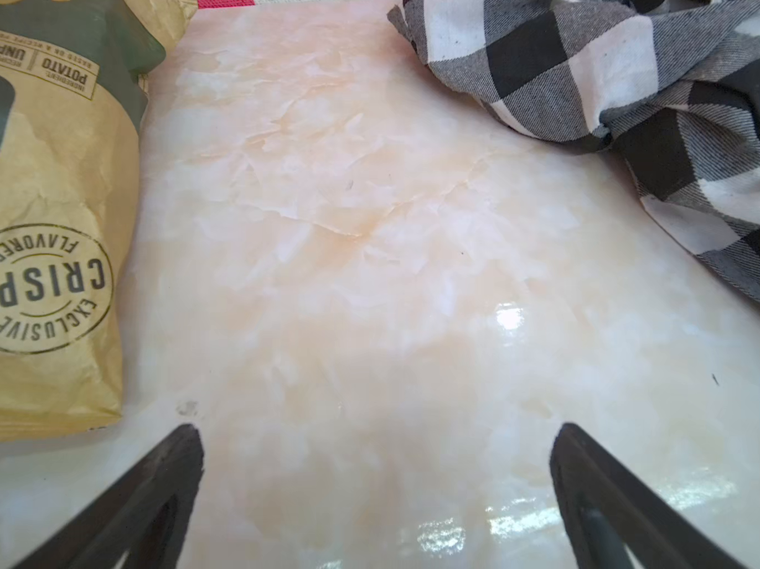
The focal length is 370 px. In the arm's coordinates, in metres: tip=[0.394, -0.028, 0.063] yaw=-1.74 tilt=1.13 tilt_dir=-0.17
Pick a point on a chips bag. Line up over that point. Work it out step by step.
Chips bag: at (5, 56)
Where the gripper would land: (383, 471)
Error right in the picture ≈ -0.153 m
Error up in the picture ≈ 0.128 m
Picture right, in the arm's axes = (cos(yaw), sin(yaw)) = (cos(-1.74), sin(-1.74)) = (-0.168, -0.986)
Picture up, in the arm's axes = (-sin(yaw), cos(yaw)) = (0.986, -0.168)
Move = error right × picture right + error up × picture up = -0.153 × (-0.168, -0.986) + 0.128 × (0.986, -0.168) = (0.152, 0.129) m
Target = tip + move = (0.394, -0.028) + (0.152, 0.129) = (0.546, 0.101) m
Length of the move = √(0.152² + 0.129²) = 0.199 m
Already lined up (within 0.02 m)? 0.199 ≥ 0.02, so no
